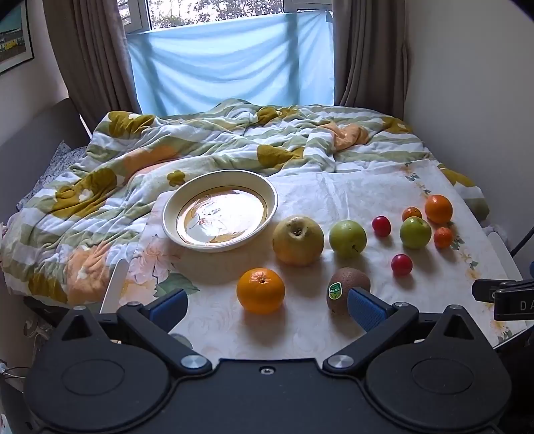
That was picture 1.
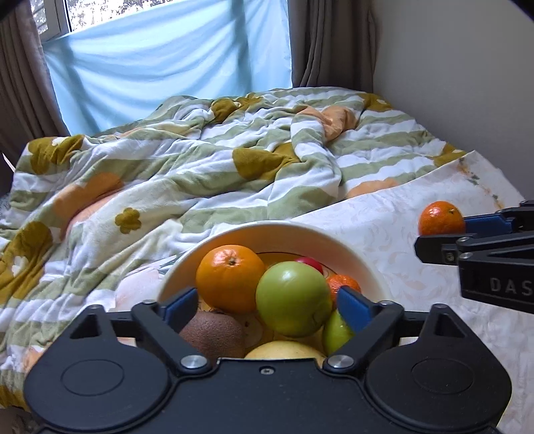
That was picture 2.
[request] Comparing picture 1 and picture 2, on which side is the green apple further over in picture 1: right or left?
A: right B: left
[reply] A
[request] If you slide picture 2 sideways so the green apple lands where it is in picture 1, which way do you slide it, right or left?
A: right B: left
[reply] A
